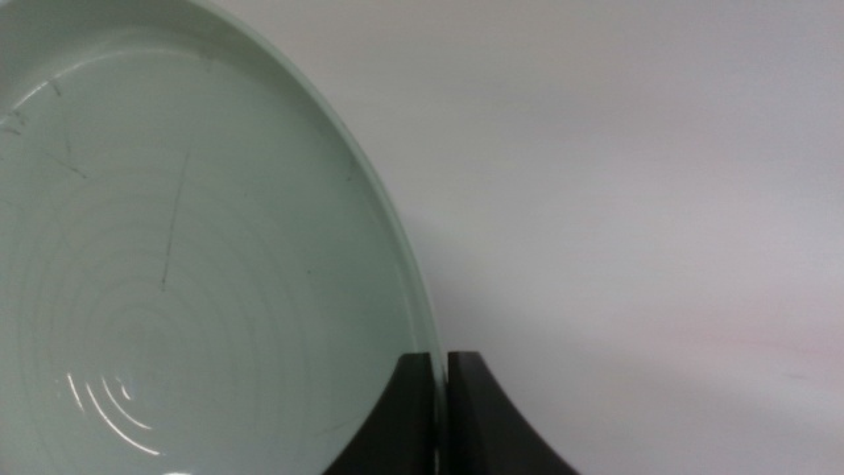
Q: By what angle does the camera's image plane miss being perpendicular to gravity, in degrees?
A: 14
